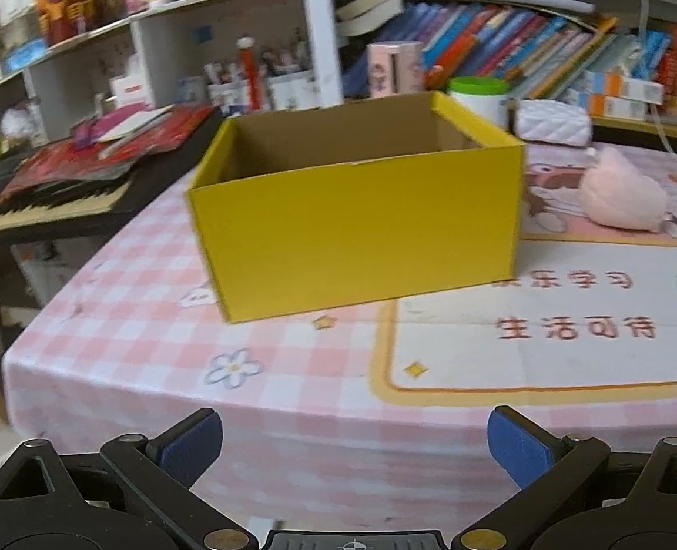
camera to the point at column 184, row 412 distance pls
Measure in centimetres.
28.9
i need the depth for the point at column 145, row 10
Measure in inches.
29.2
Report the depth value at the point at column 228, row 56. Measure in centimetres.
98.0
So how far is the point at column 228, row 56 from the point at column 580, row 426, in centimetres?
107.7
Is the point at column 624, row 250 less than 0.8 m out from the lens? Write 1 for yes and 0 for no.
1
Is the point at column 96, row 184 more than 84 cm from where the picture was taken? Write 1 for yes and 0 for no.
0
